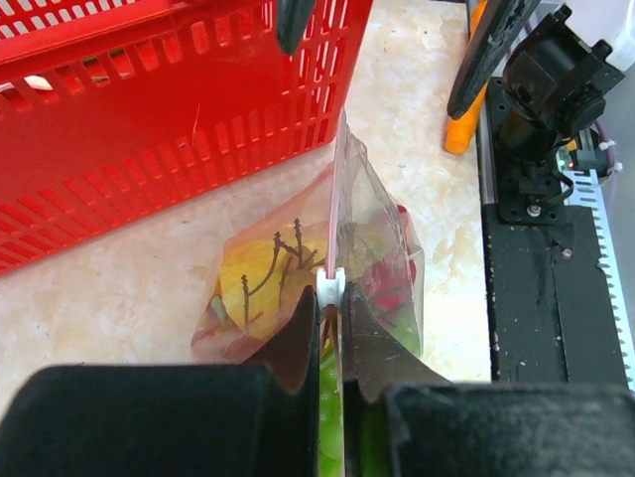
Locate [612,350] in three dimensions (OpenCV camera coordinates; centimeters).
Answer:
(27.0, 10.2, 37.7)

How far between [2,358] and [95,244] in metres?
0.123

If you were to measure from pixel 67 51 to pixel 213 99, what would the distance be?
0.110 metres

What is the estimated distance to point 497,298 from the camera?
40.2 centimetres

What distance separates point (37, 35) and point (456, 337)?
14.71 inches

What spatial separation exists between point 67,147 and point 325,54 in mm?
200

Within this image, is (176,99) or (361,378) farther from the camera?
(176,99)

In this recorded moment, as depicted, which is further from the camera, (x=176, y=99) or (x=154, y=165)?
(x=154, y=165)

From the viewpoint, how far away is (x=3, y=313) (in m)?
0.400

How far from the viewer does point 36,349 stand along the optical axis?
1.264 ft

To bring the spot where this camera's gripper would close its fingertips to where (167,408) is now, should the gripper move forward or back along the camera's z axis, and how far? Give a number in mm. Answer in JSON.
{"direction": "back", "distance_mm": 117}

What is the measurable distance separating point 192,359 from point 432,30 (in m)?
0.500

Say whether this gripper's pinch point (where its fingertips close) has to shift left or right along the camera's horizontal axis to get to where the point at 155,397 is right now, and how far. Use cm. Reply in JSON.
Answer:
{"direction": "left", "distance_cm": 1.8}

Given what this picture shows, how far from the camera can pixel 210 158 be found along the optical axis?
39.0 cm

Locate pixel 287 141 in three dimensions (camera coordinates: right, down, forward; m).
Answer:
(-0.029, -0.095, 0.425)

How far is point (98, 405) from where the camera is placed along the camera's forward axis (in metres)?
0.032

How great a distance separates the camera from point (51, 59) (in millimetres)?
226

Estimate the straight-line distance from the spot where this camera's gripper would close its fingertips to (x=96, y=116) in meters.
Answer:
0.229

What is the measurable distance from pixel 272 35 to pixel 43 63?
13.8cm

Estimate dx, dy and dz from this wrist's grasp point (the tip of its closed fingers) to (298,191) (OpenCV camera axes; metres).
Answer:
(-0.026, -0.069, 0.307)

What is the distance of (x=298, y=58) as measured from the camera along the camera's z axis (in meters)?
0.323

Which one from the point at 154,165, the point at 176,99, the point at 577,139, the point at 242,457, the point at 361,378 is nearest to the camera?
the point at 242,457

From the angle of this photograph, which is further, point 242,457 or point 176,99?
point 176,99

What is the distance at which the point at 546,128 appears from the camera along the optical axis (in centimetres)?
40.3

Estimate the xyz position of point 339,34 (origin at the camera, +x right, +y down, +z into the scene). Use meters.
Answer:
(0.017, -0.154, 0.322)

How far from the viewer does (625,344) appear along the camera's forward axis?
1.249ft

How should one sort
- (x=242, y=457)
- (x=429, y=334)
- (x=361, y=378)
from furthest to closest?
1. (x=429, y=334)
2. (x=361, y=378)
3. (x=242, y=457)
